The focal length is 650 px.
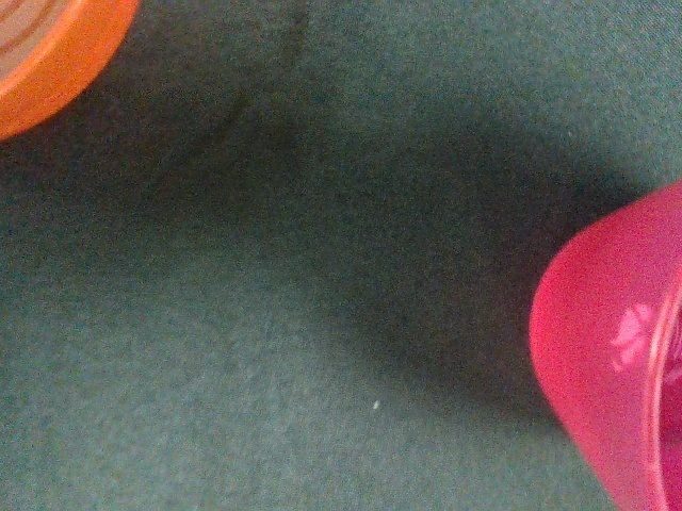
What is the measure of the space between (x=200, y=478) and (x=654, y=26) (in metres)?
0.153

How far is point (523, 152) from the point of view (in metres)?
0.156

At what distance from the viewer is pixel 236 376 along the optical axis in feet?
0.514

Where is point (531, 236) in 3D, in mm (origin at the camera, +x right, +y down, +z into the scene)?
(45, -5, 155)

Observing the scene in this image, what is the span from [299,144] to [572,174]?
66mm

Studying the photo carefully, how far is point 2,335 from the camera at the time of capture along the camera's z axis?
158 millimetres

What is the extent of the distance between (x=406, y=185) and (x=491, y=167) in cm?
2.1

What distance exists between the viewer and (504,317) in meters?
0.155

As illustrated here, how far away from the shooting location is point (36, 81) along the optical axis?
0.399 feet

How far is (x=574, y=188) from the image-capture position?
15.5cm

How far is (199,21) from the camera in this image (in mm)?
157

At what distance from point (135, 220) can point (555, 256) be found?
3.98 inches

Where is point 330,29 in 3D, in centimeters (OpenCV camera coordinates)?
(-0.3, -5.5, 15.7)

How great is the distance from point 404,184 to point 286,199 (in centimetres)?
2.9

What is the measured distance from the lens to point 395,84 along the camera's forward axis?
15.6 cm

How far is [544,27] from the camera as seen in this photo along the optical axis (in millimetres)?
156

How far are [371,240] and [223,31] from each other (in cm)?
6.2

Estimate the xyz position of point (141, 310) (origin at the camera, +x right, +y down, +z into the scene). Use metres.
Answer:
(-0.049, 0.013, 0.157)
